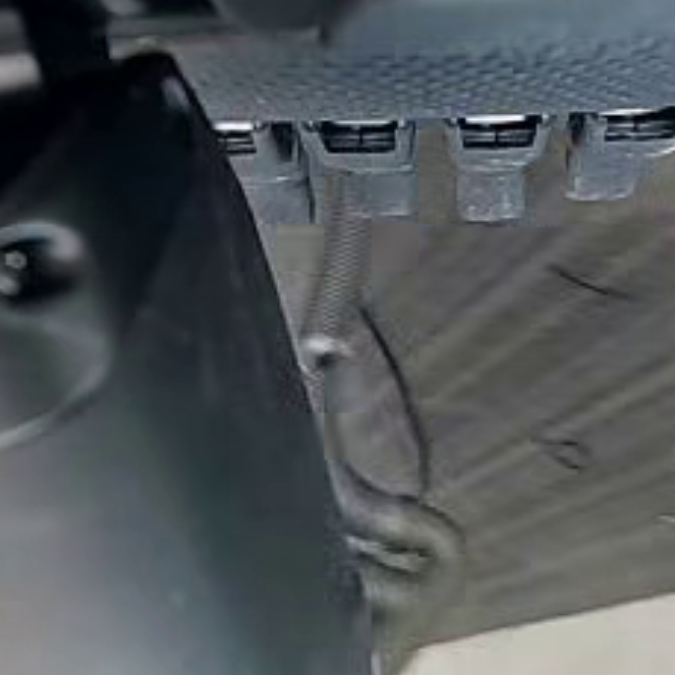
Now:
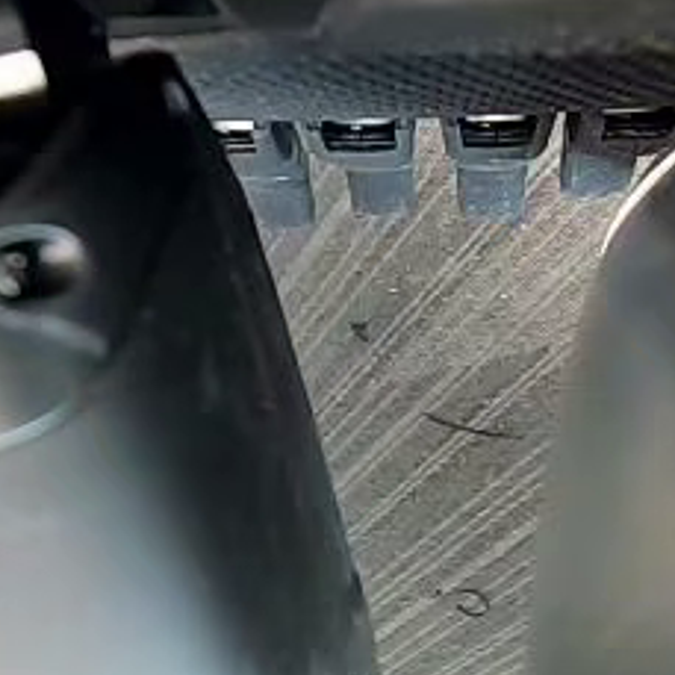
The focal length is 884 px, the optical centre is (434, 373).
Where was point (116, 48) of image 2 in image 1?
on the gripper
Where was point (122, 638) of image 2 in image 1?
moved
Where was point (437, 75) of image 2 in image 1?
on the gripper
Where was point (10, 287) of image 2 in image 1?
on the gripper
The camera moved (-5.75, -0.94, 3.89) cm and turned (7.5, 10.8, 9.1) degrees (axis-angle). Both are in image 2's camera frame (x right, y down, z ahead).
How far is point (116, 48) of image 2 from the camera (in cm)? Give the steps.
Same point in image 1: it moves with the camera, so can't triangulate
Depth ≈ 6.3 cm
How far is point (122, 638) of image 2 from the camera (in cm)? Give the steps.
Same point in image 1: it moved, so can't triangulate
Depth ≈ 5.0 cm
